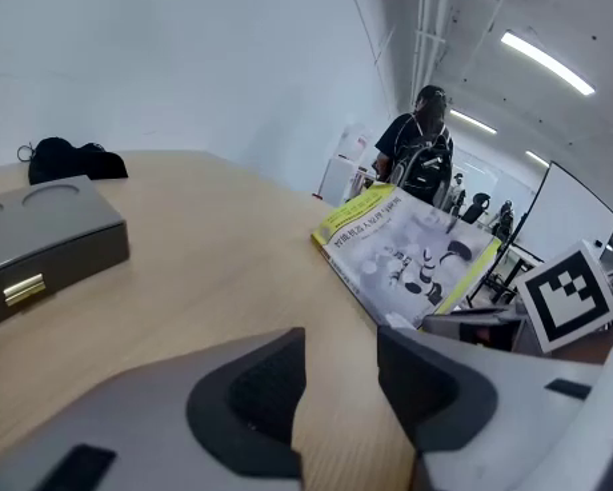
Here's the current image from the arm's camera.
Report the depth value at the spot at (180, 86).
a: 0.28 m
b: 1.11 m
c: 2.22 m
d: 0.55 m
d
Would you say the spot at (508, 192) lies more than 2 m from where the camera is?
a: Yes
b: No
a
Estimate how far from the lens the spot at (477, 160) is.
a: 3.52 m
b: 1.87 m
a
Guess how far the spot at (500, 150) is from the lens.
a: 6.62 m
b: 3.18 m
b
